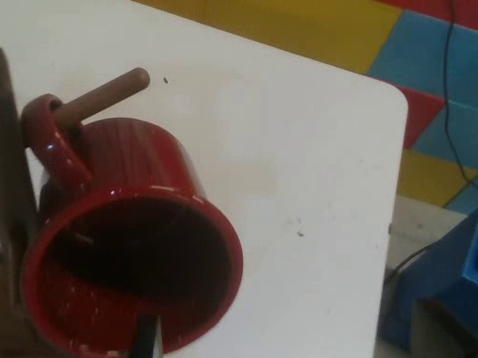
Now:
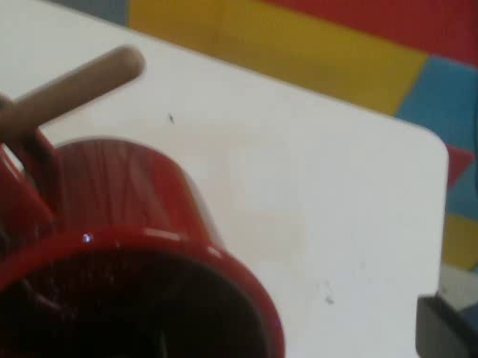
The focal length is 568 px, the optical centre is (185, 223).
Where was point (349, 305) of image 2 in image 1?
[314, 237]
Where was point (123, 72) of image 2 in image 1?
[137, 83]
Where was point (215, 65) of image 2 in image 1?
[204, 29]
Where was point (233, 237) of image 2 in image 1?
[219, 183]
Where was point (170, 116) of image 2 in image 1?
[164, 79]
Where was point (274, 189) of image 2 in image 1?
[255, 141]
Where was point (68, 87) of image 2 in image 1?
[102, 94]
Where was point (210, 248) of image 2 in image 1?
[195, 197]
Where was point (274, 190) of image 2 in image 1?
[255, 142]
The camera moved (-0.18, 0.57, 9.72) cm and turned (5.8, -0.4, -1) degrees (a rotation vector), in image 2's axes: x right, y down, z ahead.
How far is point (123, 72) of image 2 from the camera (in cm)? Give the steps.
In image 1: (137, 83)
Lens distortion: small
Corrected for the turn = (137, 83) rotated by (-5.8, 0.4, 1) degrees = (144, 142)
Shift in y = 142 − 72 = 70 px
Pixels from centre = 142 − 223 = -81 px
Depth = (focal length × move down − pixels from centre × move ahead) / shift = (568 × 0.57 − (-81) × 9.72) / 70 = (323.76 − (-787.32)) / 70 = 1111.08 / 70 = 15.9 cm
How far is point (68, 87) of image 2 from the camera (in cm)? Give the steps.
In image 1: (102, 94)
Lens distortion: small
Corrected for the turn = (102, 94) rotated by (-5.8, 0.4, 1) degrees = (109, 152)
Shift in y = 152 − 87 = 65 px
Pixels from centre = 152 − 223 = -71 px
Depth = (focal length × move down − pixels from centre × move ahead) / shift = (568 × 0.57 − (-71) × 9.72) / 65 = (323.76 − (-690.12)) / 65 = 1013.88 / 65 = 15.6 cm
